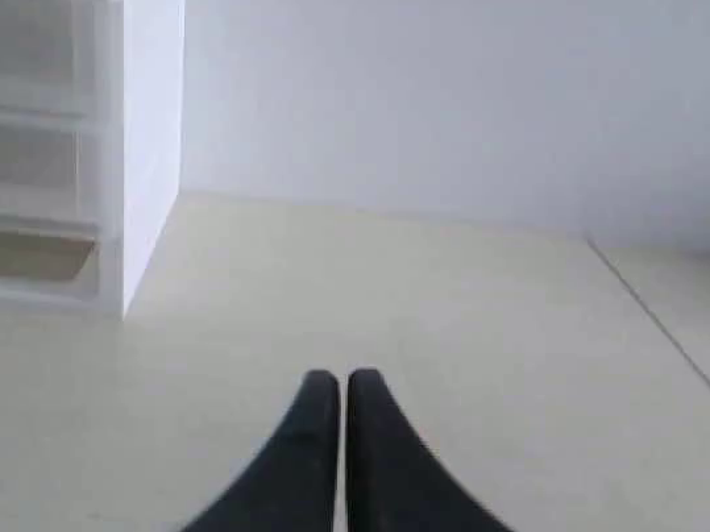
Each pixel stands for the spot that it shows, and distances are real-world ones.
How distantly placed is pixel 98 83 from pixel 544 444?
0.357 metres

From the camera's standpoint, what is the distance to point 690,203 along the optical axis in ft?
2.365

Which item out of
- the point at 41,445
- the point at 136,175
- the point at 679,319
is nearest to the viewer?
the point at 41,445

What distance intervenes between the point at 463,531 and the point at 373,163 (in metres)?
0.613

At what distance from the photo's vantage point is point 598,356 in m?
0.530

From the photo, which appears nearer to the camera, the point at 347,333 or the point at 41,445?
the point at 41,445

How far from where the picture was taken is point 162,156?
21.65 inches

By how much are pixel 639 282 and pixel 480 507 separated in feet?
2.151

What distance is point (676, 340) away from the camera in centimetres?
57.4

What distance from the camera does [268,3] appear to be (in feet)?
1.909

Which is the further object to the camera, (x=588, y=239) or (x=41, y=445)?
(x=588, y=239)

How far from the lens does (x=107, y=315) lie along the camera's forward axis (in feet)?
1.549

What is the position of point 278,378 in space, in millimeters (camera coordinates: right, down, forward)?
(-51, 76, 441)

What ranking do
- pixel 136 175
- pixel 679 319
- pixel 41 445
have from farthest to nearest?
pixel 679 319, pixel 136 175, pixel 41 445

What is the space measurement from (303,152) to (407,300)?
20.0 centimetres

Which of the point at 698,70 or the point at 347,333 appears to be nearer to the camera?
the point at 347,333

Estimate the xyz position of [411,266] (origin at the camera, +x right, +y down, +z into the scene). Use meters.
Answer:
(0.054, 0.001, 0.623)

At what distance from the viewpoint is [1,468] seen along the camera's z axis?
1.120ft

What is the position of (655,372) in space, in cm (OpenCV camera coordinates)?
(23.8, 8.4, 52.3)

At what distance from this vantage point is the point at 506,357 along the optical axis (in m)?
0.507

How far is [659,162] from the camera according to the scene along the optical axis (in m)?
0.692

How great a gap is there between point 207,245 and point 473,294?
0.247 m

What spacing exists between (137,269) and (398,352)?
0.687 ft
